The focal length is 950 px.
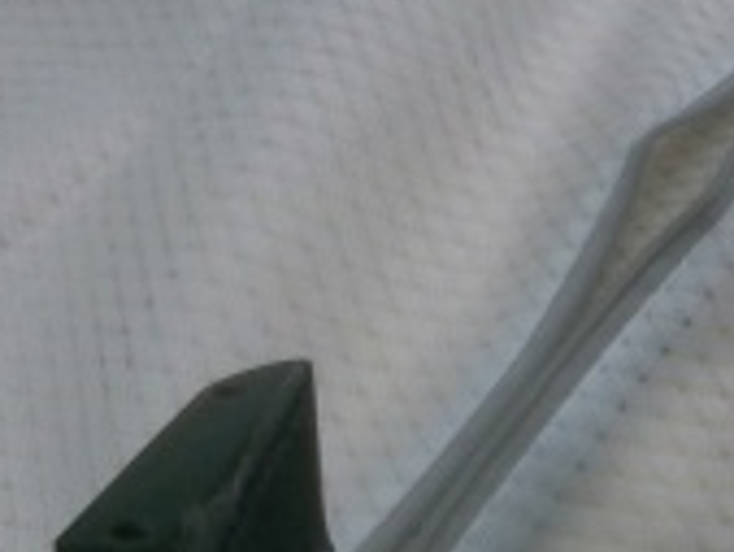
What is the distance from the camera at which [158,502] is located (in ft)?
0.242

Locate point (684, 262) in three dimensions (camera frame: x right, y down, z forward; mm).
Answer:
(58, -3, 166)

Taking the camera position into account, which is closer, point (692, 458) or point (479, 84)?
point (692, 458)

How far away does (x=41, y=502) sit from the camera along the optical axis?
17.5cm

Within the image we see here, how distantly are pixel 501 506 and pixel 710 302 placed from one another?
52 mm

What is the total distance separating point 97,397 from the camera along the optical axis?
0.184 metres

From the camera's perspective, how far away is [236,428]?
0.085 m

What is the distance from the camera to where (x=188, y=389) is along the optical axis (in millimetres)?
180

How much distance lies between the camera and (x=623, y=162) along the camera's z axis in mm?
184

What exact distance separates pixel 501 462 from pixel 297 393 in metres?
0.071

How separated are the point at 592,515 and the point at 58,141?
143 millimetres

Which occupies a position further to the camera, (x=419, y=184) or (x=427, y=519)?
(x=419, y=184)

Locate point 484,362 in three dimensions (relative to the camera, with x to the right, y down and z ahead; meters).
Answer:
(0.021, 0.016, 0.168)

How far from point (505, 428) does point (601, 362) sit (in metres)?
0.020

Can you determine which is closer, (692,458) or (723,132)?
(692,458)

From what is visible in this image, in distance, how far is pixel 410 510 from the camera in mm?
155

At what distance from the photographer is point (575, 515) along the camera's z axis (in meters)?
0.146

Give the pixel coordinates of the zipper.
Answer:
(644,267)
